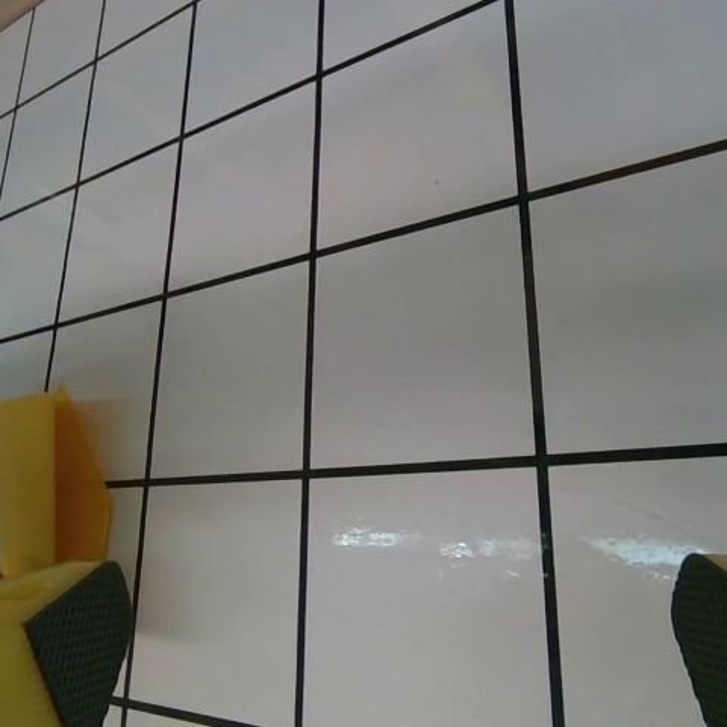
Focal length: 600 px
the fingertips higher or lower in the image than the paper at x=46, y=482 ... lower
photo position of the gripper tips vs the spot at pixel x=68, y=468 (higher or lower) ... lower
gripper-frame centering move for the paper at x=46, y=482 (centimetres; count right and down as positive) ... (-17.8, 11.6)
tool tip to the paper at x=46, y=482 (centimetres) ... 27.8
